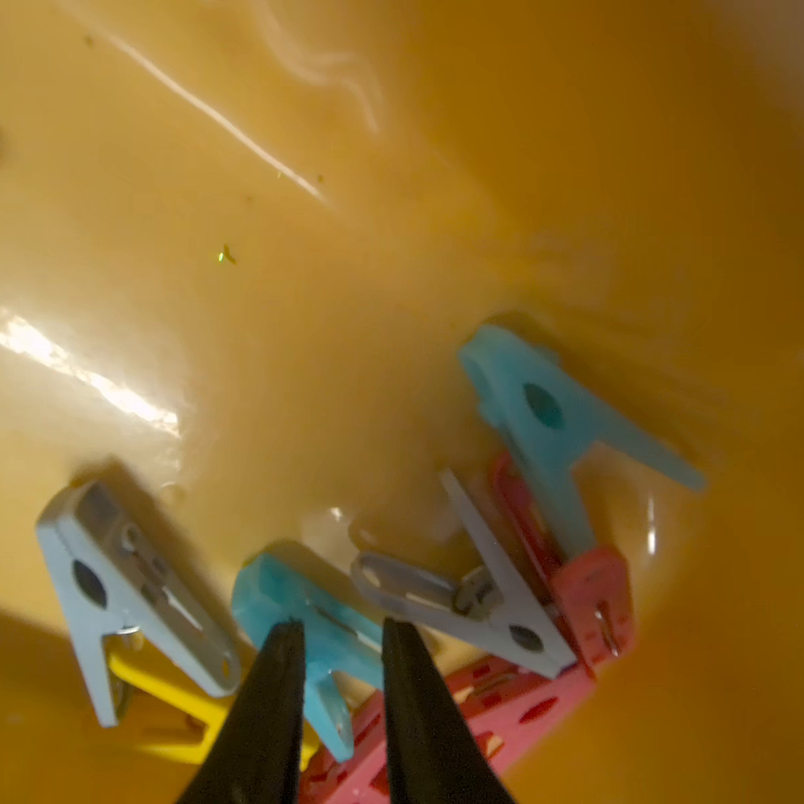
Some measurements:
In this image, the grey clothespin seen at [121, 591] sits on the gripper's left.
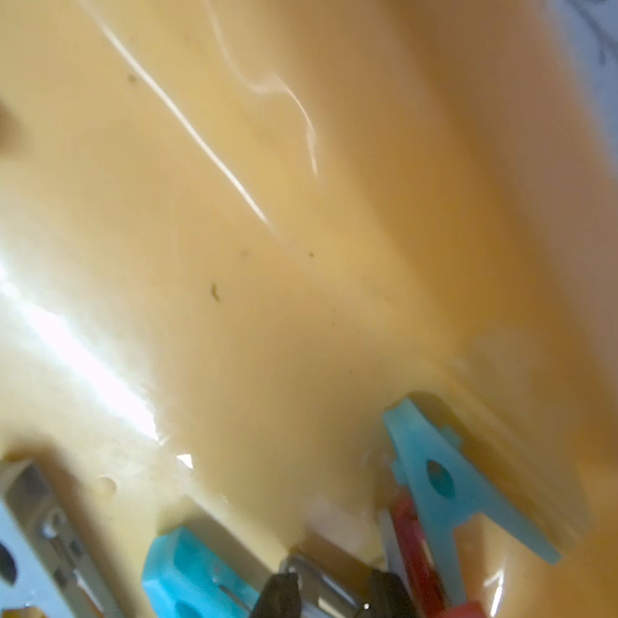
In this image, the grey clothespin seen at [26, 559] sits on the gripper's left.
